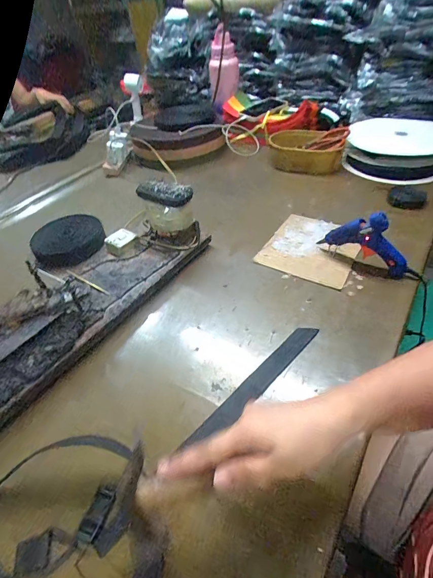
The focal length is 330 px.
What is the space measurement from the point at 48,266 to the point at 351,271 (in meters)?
0.55

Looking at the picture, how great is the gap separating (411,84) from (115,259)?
87.2cm

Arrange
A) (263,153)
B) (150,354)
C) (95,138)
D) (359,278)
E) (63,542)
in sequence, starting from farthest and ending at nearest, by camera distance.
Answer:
1. (95,138)
2. (263,153)
3. (359,278)
4. (150,354)
5. (63,542)

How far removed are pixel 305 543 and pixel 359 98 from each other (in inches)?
41.57

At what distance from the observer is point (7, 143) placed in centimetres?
113.0

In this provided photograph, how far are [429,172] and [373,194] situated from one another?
14.1 centimetres

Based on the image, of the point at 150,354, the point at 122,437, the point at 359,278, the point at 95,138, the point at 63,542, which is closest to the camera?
the point at 63,542

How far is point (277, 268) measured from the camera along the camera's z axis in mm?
577

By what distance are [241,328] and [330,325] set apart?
13.0 cm

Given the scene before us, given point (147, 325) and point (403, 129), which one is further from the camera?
point (403, 129)

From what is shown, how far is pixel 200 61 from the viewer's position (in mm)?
1041

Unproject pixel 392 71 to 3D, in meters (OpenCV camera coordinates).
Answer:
(0.456, -0.562, 0.860)

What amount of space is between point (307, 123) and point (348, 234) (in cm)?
51.4

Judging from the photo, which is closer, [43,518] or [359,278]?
[43,518]

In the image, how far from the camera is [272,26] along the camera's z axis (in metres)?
0.87

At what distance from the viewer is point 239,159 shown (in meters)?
0.92

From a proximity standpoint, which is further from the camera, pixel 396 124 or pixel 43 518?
pixel 396 124

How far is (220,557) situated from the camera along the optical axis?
305 mm

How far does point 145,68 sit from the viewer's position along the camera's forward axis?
1.17 meters

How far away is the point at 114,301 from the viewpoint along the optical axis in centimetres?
51.1

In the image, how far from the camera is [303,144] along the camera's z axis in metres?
0.90

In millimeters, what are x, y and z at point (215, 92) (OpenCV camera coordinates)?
(-4, -611, 1034)

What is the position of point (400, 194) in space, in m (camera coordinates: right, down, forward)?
(0.393, -0.201, 0.708)
